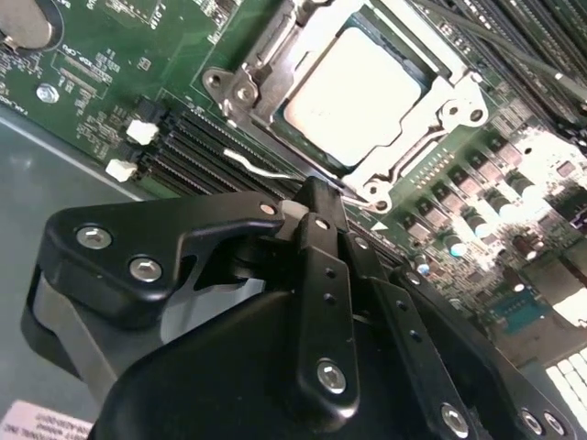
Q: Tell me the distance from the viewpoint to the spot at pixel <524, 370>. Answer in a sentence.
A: It's 20 cm away.
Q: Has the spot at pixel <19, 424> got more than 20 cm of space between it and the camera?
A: no
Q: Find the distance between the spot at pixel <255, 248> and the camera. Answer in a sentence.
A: I'd say 11 cm.
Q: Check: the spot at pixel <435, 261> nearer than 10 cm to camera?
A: no
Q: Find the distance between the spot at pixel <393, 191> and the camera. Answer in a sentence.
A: It's 18 cm away.
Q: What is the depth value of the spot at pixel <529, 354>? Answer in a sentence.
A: It's roughly 20 cm from the lens.
